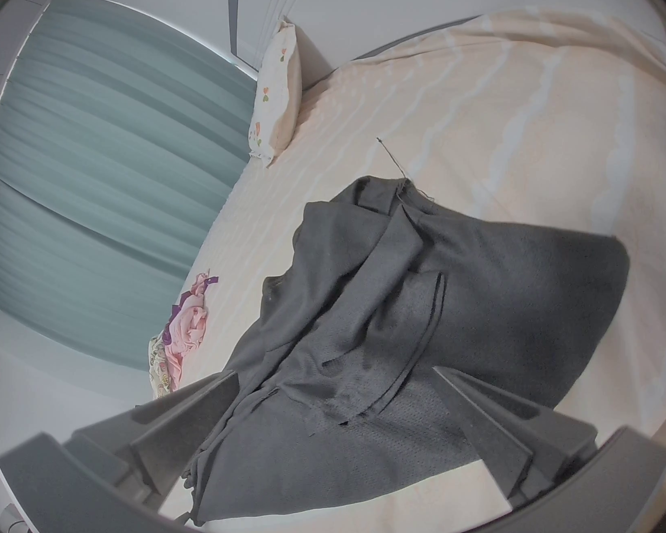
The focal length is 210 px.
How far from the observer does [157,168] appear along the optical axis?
3.623ft

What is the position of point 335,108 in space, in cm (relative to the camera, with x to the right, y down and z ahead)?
(0.8, -35.4, 40.5)

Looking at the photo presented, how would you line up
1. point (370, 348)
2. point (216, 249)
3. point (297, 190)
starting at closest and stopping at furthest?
point (370, 348) < point (297, 190) < point (216, 249)

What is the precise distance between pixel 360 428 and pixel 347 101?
0.516m

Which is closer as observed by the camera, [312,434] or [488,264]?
[488,264]

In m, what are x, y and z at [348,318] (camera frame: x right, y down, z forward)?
(0.011, 0.035, 0.139)

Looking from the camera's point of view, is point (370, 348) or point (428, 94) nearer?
point (370, 348)

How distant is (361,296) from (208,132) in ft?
5.355

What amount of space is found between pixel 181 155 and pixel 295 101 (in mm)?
1177

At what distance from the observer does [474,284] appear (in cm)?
9.8

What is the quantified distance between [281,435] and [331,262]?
0.519 feet

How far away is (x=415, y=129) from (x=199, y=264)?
109.7 centimetres

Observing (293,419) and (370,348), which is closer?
(370,348)

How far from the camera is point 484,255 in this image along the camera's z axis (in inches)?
3.84

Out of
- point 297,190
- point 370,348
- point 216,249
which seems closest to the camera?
point 370,348

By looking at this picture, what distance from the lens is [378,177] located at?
209mm

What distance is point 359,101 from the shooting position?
0.336m

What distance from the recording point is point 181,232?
4.625 feet

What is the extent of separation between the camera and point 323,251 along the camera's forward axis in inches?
7.08

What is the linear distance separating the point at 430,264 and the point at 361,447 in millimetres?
118

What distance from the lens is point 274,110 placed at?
0.499m

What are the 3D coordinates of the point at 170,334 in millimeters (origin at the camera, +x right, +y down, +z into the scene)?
(-530, 223, 555)

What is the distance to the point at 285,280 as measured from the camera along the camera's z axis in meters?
0.219
